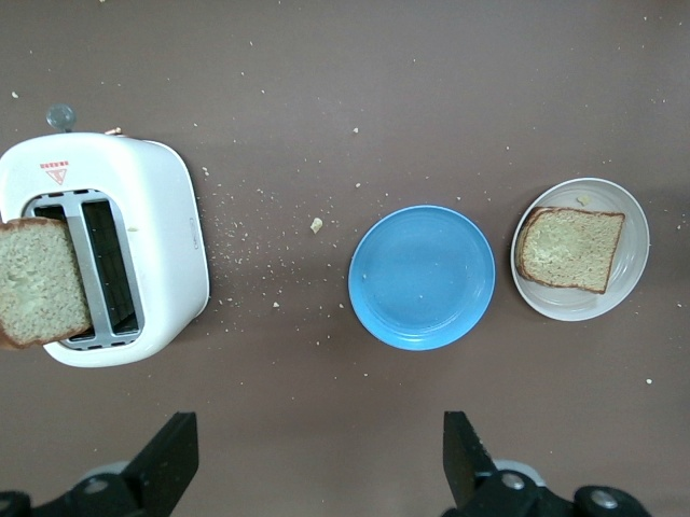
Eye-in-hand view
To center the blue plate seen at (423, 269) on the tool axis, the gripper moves 11.1 centimeters to the right and 1.8 centimeters up.
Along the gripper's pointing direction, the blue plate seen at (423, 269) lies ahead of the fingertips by 40.9 centimeters.
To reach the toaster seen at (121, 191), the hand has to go left.
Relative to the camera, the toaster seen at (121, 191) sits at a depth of 37.3 centimeters.
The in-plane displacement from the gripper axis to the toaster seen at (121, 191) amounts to 19.4 centimeters to the left and 10.8 centimeters up.
